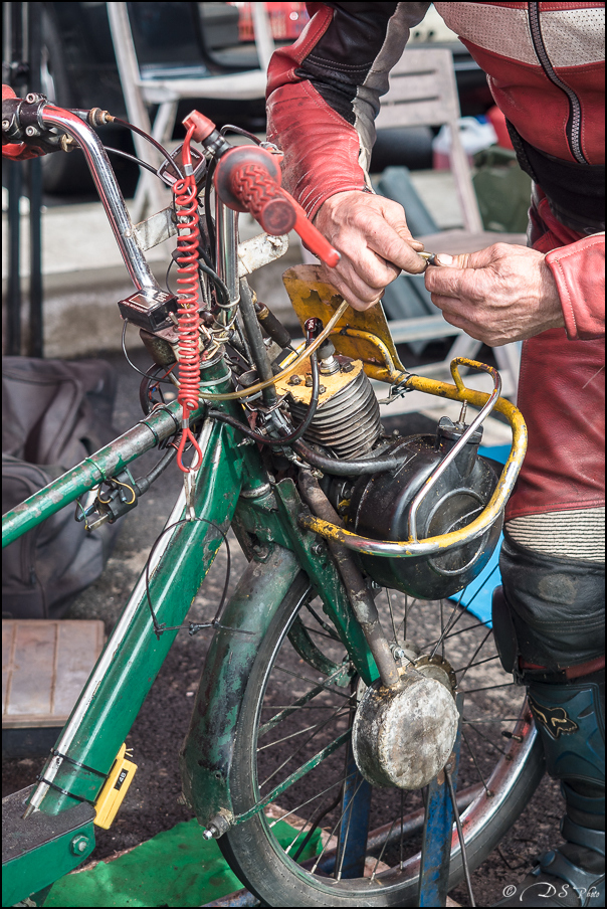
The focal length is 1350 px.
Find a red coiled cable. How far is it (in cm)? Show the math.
Location: (188, 301)
Opposite edges: (188, 132), (188, 470)
Span in the image = 470 - 132 = 338 px
Physical span ≈ 38.6 cm
Distance from the camera = focal length * physical span / span in the image = 1350 * 38.6 / 338 = 154.2 cm
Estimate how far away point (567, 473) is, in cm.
193.0
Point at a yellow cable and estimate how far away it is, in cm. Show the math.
Location: (286, 369)
Opposite edges: (204, 400), (347, 308)
Span in the image = sqrt((347 - 204)^2 + (400 - 308)^2) = 170 px
Physical span ≈ 21.2 cm
Distance from the camera = focal length * physical span / span in the image = 1350 * 21.2 / 170 = 168.4 cm
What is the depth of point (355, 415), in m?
1.77
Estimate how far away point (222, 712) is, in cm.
182.6
